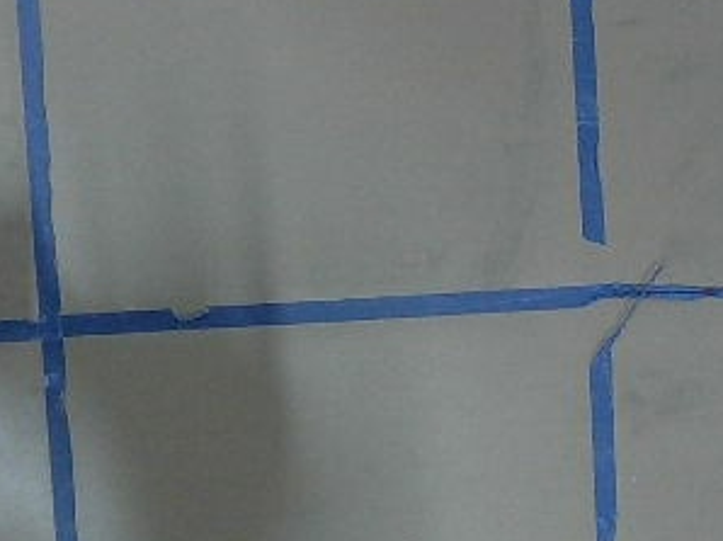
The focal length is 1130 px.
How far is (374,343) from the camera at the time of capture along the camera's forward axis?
0.506m

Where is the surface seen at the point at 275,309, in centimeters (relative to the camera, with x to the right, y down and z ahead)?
(-3.8, 1.7, 50.9)

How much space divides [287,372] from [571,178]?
153 millimetres

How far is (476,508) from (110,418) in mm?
169

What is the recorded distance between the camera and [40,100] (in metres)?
0.514

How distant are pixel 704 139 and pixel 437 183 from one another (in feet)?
0.394

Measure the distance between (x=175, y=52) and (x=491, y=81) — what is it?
139 millimetres

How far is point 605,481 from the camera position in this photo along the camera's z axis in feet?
1.638

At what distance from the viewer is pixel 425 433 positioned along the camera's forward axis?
0.506 m

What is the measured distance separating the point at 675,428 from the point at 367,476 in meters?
0.141

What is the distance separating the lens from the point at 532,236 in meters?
0.497

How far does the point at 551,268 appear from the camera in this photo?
497 mm

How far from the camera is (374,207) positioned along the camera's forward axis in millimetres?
503

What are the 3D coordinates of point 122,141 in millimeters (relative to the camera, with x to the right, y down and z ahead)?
(-104, -57, 512)

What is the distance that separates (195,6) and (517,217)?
0.555 feet

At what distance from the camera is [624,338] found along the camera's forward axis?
1.625 feet

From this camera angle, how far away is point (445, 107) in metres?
0.498

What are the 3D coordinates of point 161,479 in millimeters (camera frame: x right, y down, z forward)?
(-89, 94, 518)
